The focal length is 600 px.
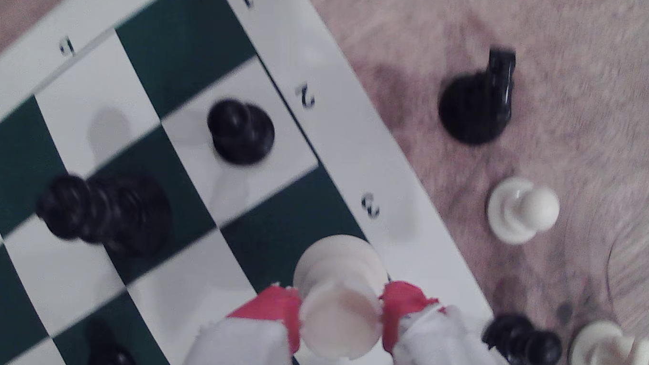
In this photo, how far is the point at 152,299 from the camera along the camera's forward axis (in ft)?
0.595

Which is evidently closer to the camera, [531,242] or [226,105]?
[226,105]

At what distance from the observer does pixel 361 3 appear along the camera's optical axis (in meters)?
0.184

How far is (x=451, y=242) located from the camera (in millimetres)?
180

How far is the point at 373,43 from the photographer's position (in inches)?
7.24

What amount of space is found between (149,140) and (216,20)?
45mm

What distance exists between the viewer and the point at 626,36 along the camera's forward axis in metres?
0.182

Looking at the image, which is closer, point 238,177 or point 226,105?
point 226,105

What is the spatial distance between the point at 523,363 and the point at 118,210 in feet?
0.423

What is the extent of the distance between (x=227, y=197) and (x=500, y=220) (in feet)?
0.279

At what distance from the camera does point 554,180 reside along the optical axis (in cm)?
18.1

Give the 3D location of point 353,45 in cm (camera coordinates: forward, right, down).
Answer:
(18.4, 0.9, -4.4)

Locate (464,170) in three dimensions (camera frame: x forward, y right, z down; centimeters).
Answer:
(18.2, 4.4, -0.4)

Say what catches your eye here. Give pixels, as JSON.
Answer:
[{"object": "cream rook", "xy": [338, 311]}]

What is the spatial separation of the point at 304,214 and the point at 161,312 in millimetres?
57

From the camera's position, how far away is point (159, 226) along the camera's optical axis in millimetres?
176

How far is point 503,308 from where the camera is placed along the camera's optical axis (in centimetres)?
17.9
